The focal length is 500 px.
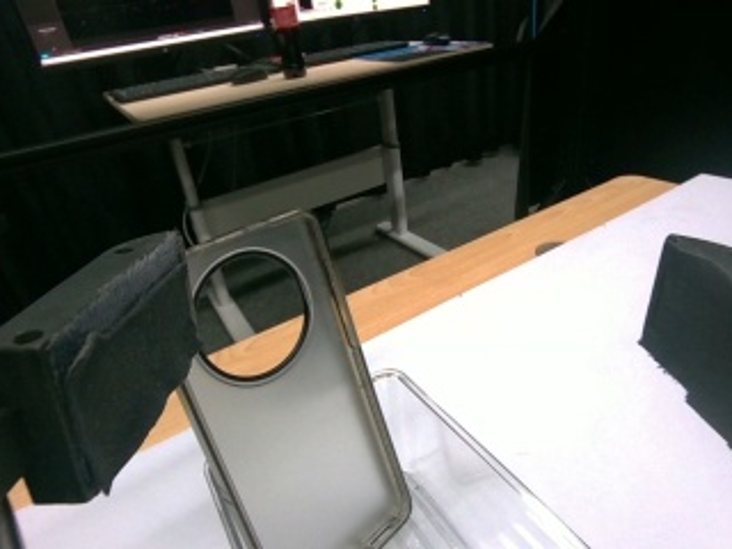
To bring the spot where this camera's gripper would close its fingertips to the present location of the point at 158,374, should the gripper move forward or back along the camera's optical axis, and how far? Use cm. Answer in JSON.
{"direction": "back", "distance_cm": 2.7}

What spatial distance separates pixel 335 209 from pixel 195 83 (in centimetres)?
110.0

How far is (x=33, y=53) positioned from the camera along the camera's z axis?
1251mm

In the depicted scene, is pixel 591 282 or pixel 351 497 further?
pixel 591 282

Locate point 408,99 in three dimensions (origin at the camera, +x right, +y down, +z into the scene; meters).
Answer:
(0.199, -0.816, 2.309)

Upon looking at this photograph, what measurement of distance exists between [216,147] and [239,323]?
2.174 ft

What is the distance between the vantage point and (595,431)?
288mm

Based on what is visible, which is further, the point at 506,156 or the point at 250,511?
the point at 506,156

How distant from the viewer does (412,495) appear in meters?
0.269

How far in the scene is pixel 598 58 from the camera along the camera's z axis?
4.510 feet

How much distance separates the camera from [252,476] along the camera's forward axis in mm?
200

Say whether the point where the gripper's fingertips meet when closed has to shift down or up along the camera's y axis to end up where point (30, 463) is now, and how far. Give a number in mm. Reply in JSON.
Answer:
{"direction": "down", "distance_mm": 22}

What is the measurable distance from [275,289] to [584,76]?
47.96 inches

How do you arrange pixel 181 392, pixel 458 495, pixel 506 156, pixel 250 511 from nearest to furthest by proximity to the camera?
pixel 181 392 < pixel 250 511 < pixel 458 495 < pixel 506 156

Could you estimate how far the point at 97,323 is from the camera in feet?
0.231

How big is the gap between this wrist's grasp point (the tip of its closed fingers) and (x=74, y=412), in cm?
7.1

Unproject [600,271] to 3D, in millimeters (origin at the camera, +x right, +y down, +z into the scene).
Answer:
(211, -3, 438)

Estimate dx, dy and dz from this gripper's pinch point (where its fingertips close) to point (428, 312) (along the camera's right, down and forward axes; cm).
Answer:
(3.9, 3.0, 30.6)

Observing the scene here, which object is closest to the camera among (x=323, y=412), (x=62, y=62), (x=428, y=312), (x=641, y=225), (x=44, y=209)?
(x=323, y=412)

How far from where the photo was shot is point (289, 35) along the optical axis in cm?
120.7

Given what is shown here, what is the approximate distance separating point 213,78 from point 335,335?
1.295 m

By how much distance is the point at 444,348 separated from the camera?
373mm

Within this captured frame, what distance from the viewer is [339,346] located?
0.230m

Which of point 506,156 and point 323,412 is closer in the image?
point 323,412

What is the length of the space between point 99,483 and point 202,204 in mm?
1656

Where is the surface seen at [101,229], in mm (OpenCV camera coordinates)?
(-931, -158, 1780)

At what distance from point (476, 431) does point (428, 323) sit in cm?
11.8
